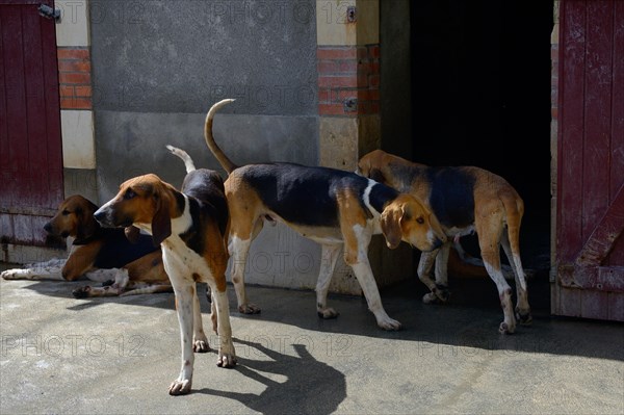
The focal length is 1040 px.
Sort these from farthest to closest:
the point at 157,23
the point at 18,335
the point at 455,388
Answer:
the point at 157,23 > the point at 18,335 > the point at 455,388

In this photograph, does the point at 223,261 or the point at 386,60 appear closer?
the point at 223,261

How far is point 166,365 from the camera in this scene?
6.74m

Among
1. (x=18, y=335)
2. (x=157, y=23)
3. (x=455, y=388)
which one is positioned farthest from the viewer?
(x=157, y=23)

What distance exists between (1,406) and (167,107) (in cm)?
346

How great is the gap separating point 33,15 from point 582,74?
4.96 meters

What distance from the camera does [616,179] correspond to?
281 inches

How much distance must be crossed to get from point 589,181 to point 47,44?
16.3 ft

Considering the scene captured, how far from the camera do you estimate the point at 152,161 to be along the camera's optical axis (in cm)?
898

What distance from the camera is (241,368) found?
6660 mm

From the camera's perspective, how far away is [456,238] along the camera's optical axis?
7.86 metres

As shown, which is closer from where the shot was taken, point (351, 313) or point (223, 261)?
point (223, 261)

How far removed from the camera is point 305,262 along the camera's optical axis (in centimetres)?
843

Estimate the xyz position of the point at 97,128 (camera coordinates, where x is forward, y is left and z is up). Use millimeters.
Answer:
(9234, 1905, 701)

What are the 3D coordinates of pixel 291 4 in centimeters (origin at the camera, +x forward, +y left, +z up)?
(818, 16, 159)

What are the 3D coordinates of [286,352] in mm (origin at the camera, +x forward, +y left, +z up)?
(6977, 171, -969)

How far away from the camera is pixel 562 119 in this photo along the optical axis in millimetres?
7258

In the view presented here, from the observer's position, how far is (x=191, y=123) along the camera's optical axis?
8734 mm

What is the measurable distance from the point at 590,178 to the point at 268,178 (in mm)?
2290

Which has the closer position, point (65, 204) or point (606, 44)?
point (606, 44)

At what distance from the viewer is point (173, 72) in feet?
28.9

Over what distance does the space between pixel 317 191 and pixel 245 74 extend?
59.9 inches

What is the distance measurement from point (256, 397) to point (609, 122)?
10.0 ft
